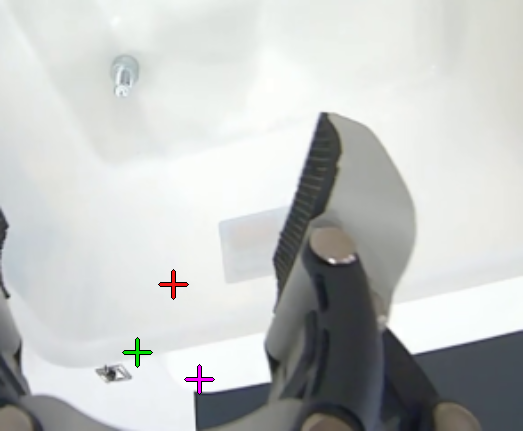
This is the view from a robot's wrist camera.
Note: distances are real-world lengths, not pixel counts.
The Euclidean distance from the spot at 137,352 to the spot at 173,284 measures 2.9 cm.
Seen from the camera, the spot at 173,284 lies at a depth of 17.2 cm.
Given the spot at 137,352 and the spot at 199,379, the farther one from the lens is the spot at 199,379.
